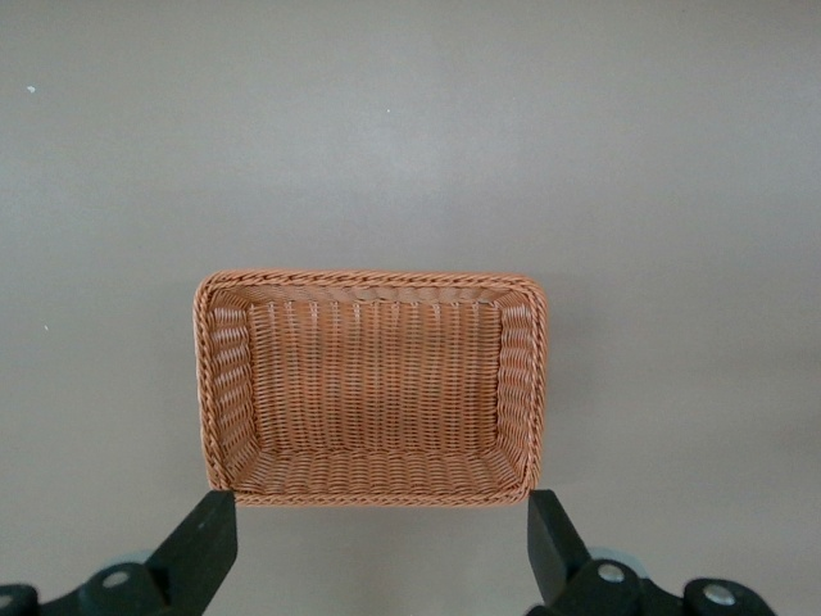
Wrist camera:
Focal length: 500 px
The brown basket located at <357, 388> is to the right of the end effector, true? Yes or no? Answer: No.
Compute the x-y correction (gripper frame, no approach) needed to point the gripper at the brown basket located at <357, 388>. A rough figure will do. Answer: Left: 2 inches, then down: 2 inches.
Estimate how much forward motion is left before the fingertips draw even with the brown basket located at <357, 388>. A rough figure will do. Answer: 15 inches.
